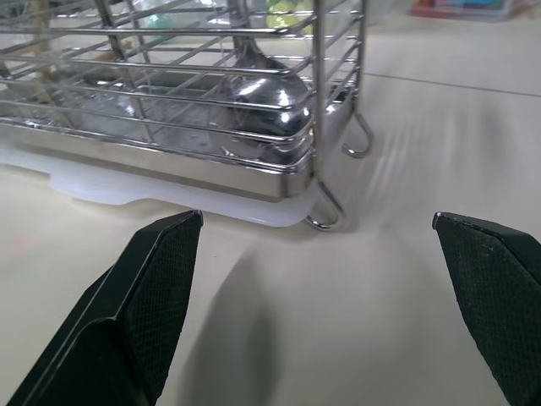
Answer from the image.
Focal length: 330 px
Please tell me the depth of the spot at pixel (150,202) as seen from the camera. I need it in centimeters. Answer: It's 14.9 cm away.
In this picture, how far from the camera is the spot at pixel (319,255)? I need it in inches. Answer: Roughly 4.7 in from the viewpoint.
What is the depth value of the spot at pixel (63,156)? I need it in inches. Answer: The depth is 6.8 in.
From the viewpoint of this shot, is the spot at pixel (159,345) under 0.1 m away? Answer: Yes.
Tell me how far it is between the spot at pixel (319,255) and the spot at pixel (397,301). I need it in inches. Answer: Looks like 1.2 in.
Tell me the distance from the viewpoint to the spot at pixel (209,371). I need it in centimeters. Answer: Looks like 9.0 cm.
